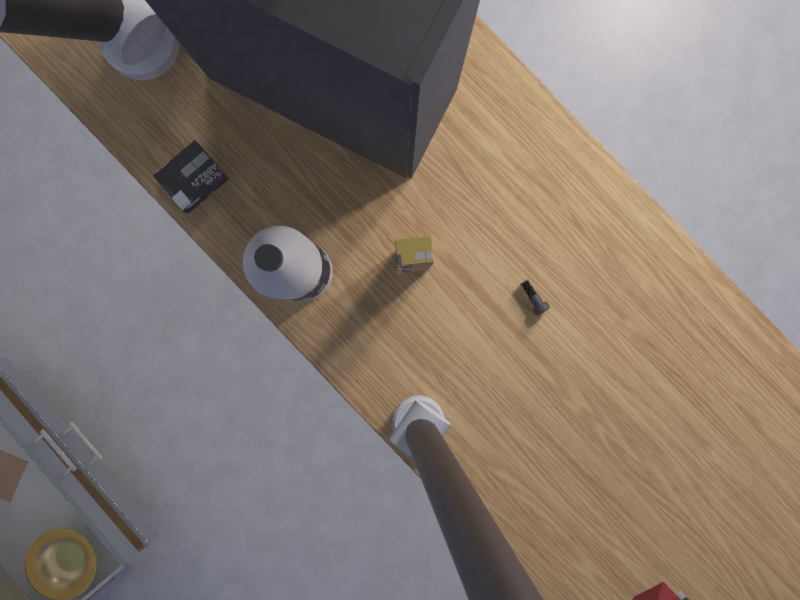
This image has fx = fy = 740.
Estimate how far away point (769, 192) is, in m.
2.08
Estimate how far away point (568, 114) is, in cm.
113.5
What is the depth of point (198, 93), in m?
1.14
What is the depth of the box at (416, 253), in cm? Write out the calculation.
Actual span ≈ 4.6 cm
Endpoints: (396, 256), (432, 252)
Span in pixels = √((432 − 396)² + (256 − 252)²) = 36 px
Distance = focal length × actual span / span in pixels = 740 × 4.6 / 36 = 94.6 cm
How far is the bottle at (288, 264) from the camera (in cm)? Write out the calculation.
Actual span ≈ 8.3 cm
Endpoints: (265, 294), (308, 239)
Span in pixels = √((308 − 265)² + (294 − 239)²) = 70 px
Distance = focal length × actual span / span in pixels = 740 × 8.3 / 70 = 87.7 cm
